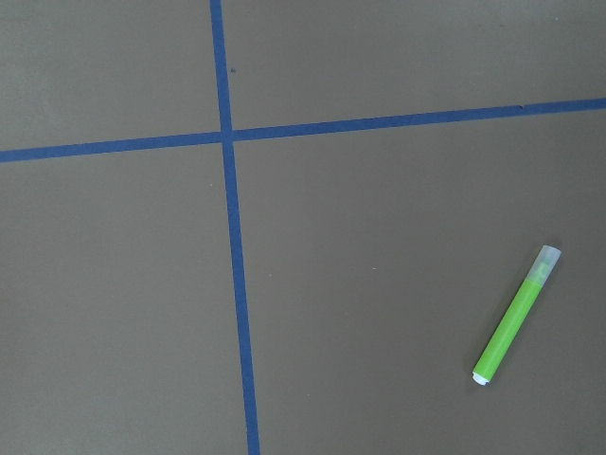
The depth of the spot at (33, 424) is 379mm.
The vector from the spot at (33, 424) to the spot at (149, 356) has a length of 115mm.
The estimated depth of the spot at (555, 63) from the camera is 404mm.
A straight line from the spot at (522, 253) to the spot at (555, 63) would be 179mm long.
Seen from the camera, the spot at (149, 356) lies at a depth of 384mm.
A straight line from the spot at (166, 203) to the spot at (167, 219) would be 14mm long.
